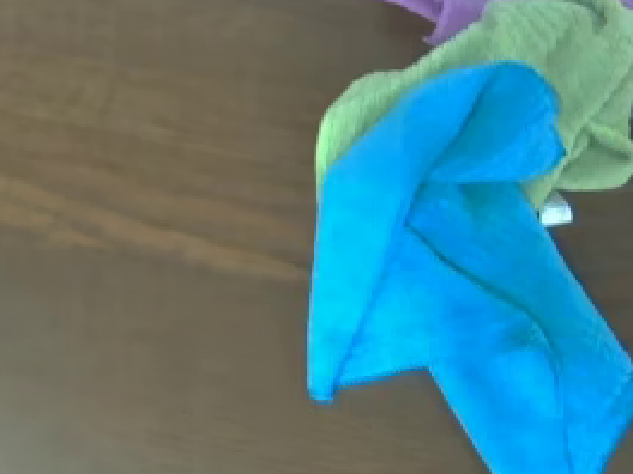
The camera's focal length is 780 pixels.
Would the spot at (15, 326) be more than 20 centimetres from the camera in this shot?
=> Yes
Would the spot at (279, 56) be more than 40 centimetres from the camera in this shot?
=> Yes
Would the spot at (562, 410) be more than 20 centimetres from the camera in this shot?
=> Yes
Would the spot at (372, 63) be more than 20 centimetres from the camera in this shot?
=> Yes
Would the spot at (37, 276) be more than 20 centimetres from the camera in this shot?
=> Yes
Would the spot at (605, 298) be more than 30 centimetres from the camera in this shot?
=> Yes
